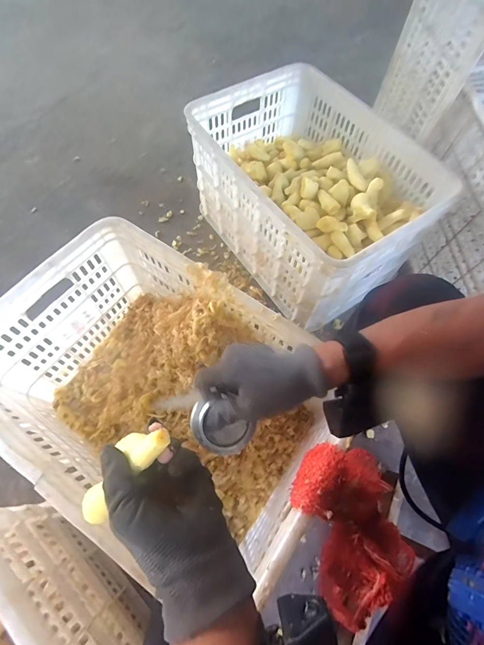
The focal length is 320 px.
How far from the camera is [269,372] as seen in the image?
0.280 m

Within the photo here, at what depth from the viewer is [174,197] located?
976 mm

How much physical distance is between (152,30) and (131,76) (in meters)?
0.275

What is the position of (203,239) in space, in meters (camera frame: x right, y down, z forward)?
(-0.110, -0.235, 0.907)

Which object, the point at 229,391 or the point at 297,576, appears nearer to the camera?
the point at 229,391

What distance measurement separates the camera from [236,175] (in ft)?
2.056

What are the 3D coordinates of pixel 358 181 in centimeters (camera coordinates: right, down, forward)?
(25.6, -30.9, 70.1)

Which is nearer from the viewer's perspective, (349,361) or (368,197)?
(349,361)

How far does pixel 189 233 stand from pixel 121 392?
19.21 inches

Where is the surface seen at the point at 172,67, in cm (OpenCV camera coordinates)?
(-28.2, -103.7, 129.9)

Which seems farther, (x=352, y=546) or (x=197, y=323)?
(x=197, y=323)

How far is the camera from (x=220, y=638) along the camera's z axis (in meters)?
0.195

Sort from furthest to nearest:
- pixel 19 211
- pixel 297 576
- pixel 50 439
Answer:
pixel 19 211 → pixel 297 576 → pixel 50 439

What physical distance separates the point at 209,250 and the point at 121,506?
0.735m

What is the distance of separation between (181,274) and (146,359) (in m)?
0.198

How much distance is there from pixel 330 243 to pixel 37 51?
1755 millimetres

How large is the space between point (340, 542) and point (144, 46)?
1827mm

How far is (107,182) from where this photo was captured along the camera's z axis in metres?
0.987

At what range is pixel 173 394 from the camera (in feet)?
1.926

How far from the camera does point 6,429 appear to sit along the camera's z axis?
420 mm

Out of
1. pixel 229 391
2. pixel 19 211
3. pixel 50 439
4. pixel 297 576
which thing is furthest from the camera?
pixel 19 211

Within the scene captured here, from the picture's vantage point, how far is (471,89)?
65.9cm

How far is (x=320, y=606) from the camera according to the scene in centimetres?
19.1
